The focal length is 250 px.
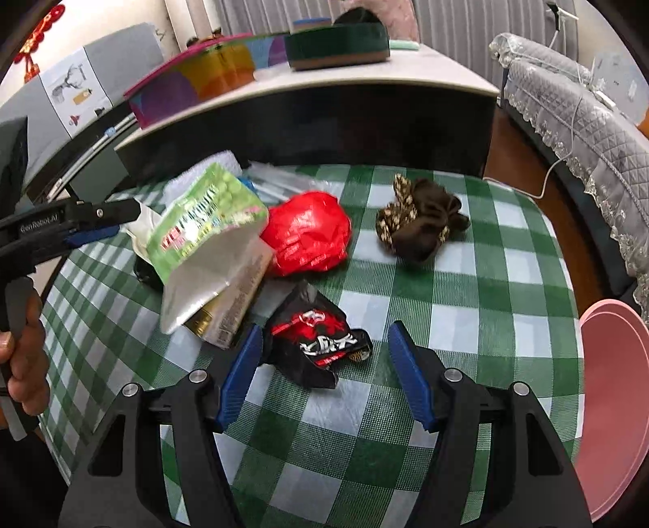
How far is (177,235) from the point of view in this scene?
0.166 metres

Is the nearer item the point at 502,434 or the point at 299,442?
the point at 502,434

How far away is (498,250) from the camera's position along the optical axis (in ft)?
0.524

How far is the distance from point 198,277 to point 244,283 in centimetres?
3.3

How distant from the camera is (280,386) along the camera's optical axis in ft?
0.436

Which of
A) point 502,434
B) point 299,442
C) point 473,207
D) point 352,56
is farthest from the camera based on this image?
point 352,56

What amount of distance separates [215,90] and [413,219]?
29.4 centimetres

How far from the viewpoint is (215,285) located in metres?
0.127

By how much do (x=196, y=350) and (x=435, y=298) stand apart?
16.8cm

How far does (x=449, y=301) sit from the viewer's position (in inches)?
5.75

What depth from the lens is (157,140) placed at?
27.9 cm

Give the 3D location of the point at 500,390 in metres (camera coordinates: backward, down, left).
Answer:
(-0.065, 0.045, -0.064)

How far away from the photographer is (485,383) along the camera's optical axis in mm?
110

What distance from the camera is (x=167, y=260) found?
0.511 feet

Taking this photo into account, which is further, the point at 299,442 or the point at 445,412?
the point at 299,442

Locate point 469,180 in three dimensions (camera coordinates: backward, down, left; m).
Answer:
(-0.208, -0.086, -0.145)

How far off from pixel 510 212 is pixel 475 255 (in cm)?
7.4

